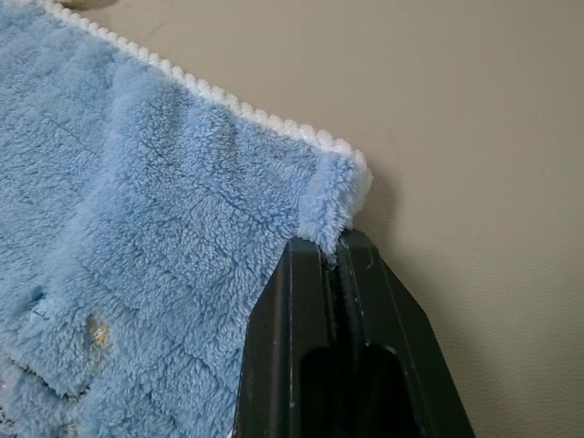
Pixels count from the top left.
What is the depth value of point [550, 266] in centimeters? 9.5
From where this photo was taken, how far away is point [530, 333] in centimeters? 8.8
How far back from the lens is point [63, 292] in centimeters? 9.0
Depth of point [182, 367] from the viewer in centimeters? 8.2
Point [91, 321] is less than 4cm from camera, true? No.
Estimate how far from the lens point [325, 83] is. Use centimeters. 12.6
